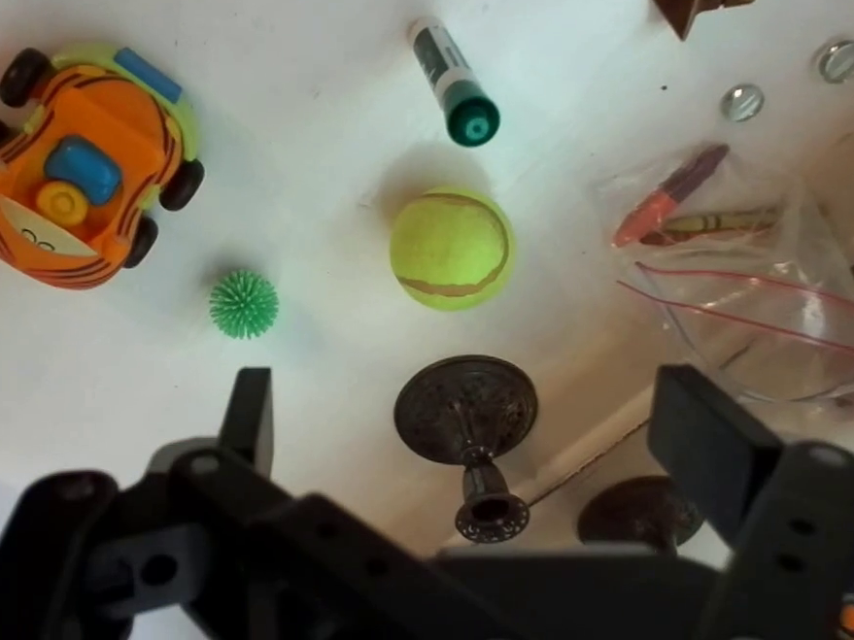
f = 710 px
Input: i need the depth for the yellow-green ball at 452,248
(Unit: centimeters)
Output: 33.0 cm
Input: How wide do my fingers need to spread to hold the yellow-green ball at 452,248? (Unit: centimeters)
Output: 6.0 cm
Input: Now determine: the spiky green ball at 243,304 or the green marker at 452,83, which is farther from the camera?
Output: the spiky green ball
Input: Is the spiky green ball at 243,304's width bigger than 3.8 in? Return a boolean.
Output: false
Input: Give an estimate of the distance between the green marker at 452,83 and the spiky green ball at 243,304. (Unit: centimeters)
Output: 18.0 cm
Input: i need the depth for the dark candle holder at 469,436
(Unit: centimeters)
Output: 44.1 cm
